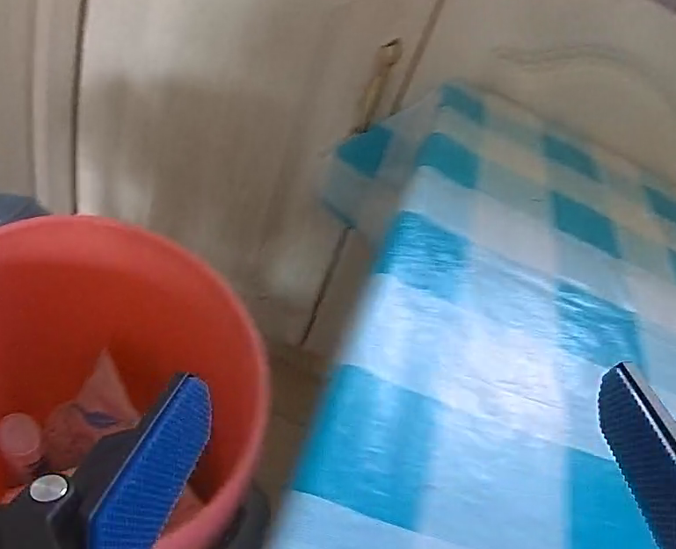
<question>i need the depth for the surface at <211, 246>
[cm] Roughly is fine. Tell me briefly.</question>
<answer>The depth is 74 cm.</answer>
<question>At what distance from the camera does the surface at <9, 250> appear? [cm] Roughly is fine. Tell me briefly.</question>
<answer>Looks like 29 cm.</answer>
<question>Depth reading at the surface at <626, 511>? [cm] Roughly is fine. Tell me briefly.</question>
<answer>About 18 cm from the camera.</answer>
